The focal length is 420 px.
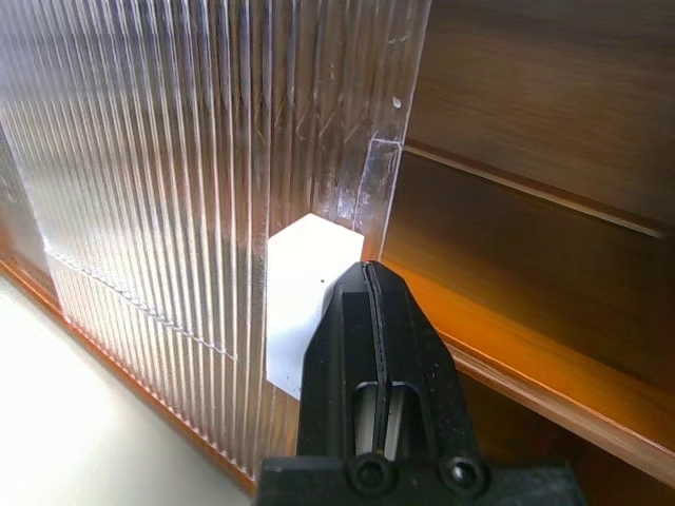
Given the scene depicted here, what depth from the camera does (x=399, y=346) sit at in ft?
0.246

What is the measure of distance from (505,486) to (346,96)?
0.089m

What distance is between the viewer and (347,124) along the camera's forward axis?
107 millimetres

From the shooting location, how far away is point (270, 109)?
0.119 meters

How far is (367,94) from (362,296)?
50mm

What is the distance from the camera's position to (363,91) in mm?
103

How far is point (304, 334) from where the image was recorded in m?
0.116

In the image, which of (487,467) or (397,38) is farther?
(397,38)

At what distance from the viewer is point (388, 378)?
0.229 feet

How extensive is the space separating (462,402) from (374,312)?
0.023 metres

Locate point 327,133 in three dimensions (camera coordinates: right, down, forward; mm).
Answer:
(-1, -32, 110)

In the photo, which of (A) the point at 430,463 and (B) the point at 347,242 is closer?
(A) the point at 430,463

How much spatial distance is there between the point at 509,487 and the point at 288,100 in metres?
0.101

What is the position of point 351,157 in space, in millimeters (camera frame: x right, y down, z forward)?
(5, -25, 108)

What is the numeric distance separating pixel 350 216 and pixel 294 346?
4.1 cm

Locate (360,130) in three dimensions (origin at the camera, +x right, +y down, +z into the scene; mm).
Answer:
(7, -31, 105)

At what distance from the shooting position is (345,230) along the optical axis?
0.109 meters

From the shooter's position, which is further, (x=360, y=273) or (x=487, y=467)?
(x=360, y=273)

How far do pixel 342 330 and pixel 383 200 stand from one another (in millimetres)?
42

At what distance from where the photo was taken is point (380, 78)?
100 mm

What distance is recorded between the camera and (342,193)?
11.1 centimetres
